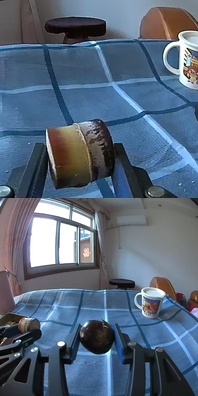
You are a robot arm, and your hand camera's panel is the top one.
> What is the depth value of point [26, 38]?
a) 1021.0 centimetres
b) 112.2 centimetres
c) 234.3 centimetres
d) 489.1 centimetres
c
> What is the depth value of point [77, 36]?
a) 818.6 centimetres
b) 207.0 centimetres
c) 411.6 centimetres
b
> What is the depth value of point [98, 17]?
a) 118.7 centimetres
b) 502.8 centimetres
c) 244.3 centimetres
c
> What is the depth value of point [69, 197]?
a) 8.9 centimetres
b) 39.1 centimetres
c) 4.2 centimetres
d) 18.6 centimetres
d
